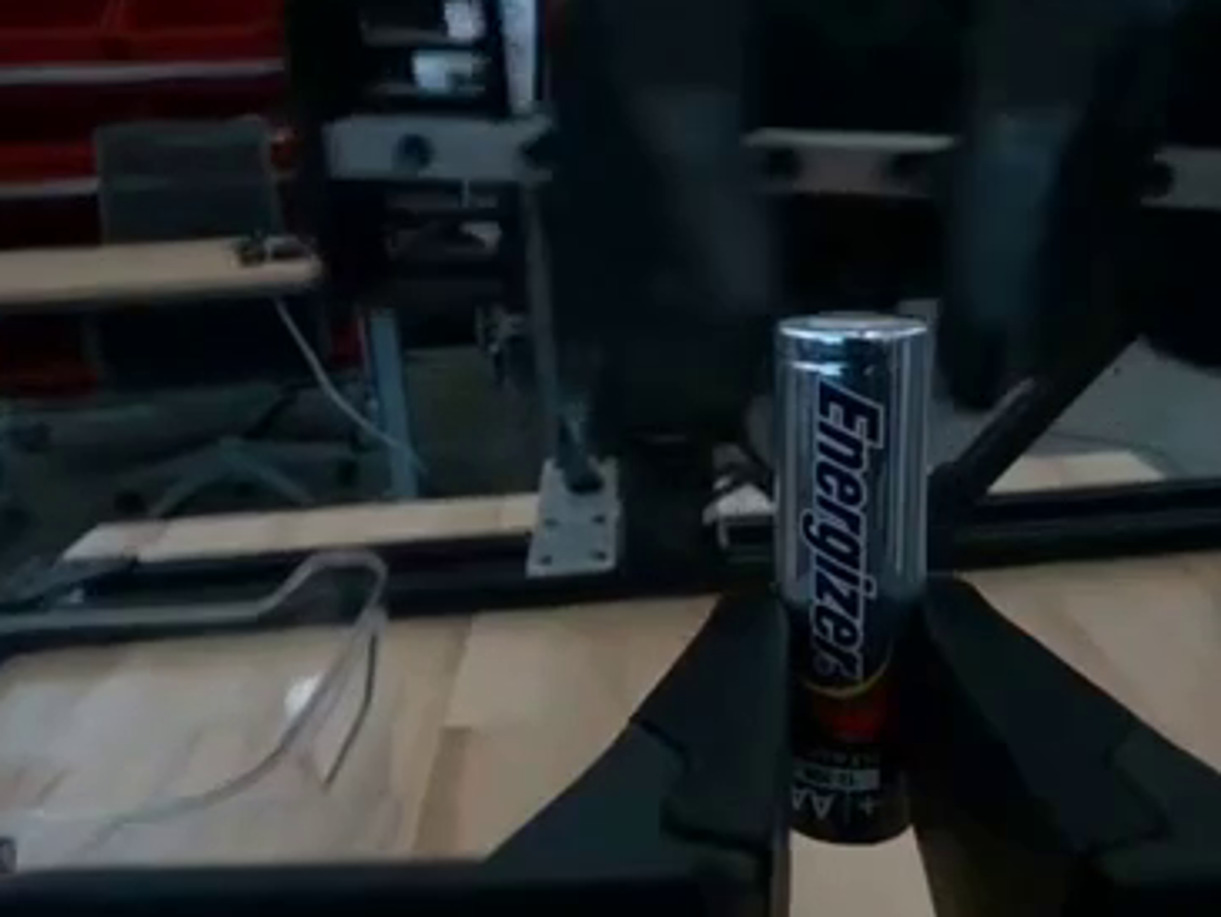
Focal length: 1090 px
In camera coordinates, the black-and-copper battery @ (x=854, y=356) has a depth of 9.2 centimetres.
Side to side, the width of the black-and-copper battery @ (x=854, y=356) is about 1.3 centimetres.
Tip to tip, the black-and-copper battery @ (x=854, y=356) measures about 4.7 centimetres.
